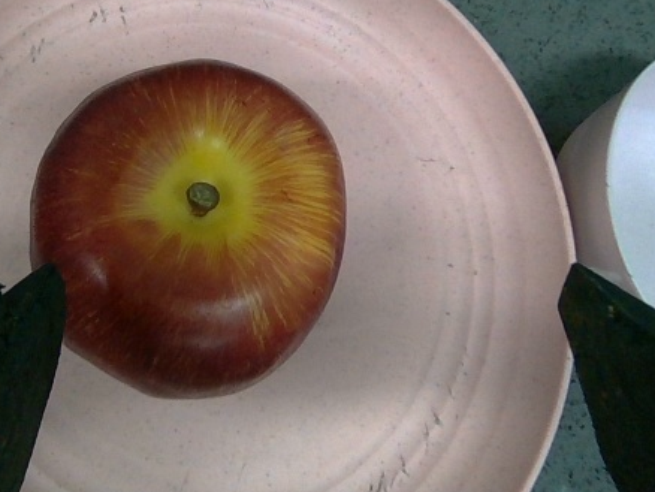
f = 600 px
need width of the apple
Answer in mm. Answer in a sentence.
Width-wise, the apple comes in at 66 millimetres.
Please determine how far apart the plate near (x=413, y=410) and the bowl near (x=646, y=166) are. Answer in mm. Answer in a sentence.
As the crow flies, the plate near (x=413, y=410) to the bowl near (x=646, y=166) is 138 millimetres.
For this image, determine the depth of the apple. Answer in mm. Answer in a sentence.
The apple sits 122 millimetres from the camera.
